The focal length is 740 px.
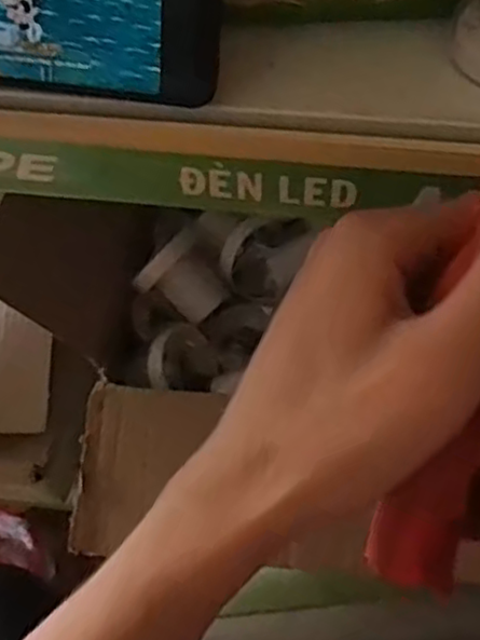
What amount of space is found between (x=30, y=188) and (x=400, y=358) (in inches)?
8.79

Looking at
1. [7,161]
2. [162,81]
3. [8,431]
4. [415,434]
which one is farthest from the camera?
[8,431]

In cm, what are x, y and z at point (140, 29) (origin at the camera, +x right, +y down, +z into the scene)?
(-4.2, -12.3, 30.3)

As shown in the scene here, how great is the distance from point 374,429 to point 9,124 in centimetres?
22.9

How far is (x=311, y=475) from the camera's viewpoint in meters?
0.21

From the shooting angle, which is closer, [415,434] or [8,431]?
[415,434]

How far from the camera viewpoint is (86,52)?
31.5 centimetres

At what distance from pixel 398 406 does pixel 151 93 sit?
0.623 feet

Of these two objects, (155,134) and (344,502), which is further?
(155,134)

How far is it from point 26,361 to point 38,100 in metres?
0.31

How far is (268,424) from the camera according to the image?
21.7cm

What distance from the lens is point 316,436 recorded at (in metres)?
0.21

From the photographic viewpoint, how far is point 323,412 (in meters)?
0.21

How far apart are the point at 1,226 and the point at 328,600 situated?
28.7cm

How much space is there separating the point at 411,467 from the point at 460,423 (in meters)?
0.02

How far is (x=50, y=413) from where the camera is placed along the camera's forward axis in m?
0.60

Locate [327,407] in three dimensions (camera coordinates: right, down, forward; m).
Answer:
(0.024, 0.024, 0.206)

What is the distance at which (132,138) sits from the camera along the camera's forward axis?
327 millimetres

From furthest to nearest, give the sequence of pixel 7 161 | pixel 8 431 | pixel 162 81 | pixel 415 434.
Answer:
pixel 8 431 → pixel 7 161 → pixel 162 81 → pixel 415 434

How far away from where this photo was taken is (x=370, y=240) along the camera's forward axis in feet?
0.70

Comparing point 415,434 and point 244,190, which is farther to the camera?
point 244,190

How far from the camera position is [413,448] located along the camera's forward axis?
0.672 ft

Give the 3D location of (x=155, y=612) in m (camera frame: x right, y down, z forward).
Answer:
(-0.025, 0.086, 0.227)
